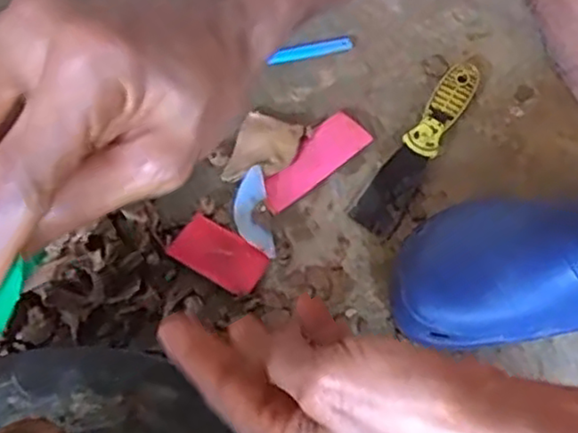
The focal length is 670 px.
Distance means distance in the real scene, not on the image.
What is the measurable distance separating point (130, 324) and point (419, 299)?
0.209 meters

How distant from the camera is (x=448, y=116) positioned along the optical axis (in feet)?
1.908

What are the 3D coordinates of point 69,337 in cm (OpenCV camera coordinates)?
(-15.5, 8.5, 49.1)

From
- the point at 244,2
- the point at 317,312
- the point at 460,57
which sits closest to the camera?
the point at 244,2

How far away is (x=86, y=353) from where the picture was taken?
0.405 metres

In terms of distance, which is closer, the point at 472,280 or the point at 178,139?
the point at 178,139

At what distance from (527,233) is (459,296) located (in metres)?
0.081

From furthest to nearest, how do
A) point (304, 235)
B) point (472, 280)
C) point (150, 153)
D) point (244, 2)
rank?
1. point (304, 235)
2. point (472, 280)
3. point (244, 2)
4. point (150, 153)

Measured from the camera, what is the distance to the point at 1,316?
0.221 m

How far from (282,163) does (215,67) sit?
0.307m

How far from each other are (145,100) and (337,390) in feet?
0.439

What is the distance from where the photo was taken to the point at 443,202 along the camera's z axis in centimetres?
54.8

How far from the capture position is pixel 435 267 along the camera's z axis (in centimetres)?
49.0

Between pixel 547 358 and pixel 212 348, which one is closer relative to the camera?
pixel 212 348

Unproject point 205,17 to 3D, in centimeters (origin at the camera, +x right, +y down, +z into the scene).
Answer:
(-3.3, -7.8, 25.8)

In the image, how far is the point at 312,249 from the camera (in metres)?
0.530

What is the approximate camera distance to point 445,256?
497mm

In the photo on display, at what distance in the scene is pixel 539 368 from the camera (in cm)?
49.6

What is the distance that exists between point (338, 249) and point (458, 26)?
272 mm

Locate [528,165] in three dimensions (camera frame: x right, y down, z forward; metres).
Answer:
(0.206, -0.044, 0.568)

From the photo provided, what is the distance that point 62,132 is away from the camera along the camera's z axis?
0.212m

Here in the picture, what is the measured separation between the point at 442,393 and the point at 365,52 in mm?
416

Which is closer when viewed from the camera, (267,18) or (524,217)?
(267,18)
